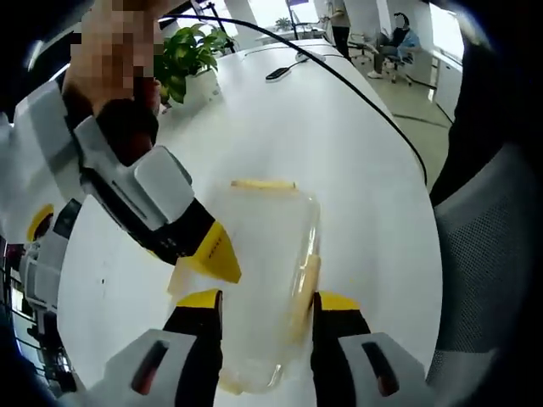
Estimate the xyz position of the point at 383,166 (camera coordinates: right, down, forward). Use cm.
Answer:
(16.9, -6.4, 22.3)

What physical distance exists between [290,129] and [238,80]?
1.531ft

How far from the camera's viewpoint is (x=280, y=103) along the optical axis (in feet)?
1.222

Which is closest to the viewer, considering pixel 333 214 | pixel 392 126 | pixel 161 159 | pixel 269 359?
pixel 161 159

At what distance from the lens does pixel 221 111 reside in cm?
43.0

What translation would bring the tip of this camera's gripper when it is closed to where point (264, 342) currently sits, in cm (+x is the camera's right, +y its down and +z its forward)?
(-0.3, 9.1, 2.9)

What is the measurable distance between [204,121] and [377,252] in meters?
0.481

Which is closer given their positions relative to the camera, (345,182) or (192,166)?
(345,182)

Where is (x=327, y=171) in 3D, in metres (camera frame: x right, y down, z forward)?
(0.083, -0.053, 0.241)

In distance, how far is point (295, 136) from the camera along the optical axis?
29.5 centimetres

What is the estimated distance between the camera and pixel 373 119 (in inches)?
10.96

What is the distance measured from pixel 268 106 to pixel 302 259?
35.6cm

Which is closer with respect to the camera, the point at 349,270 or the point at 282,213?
the point at 349,270

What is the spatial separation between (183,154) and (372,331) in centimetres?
45.6

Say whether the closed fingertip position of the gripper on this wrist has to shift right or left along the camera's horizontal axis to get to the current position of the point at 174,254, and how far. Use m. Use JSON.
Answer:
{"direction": "left", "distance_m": 0.079}

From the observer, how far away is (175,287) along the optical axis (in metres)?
0.209

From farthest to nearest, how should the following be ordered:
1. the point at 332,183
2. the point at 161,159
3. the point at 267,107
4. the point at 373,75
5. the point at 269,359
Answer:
the point at 373,75
the point at 267,107
the point at 332,183
the point at 269,359
the point at 161,159

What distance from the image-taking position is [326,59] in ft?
1.751

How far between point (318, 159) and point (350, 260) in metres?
0.154

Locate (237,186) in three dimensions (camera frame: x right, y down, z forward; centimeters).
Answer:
(-4.9, -3.5, 26.9)

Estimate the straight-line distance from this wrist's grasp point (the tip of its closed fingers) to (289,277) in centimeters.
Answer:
6.9

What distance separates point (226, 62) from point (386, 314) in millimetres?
1451

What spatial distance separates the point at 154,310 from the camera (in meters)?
0.196

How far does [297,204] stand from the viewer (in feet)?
0.746

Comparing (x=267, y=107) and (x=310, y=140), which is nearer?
(x=310, y=140)

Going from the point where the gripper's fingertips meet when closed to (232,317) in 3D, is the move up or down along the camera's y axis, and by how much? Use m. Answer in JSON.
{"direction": "down", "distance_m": 0.072}

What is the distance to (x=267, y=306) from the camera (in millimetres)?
173
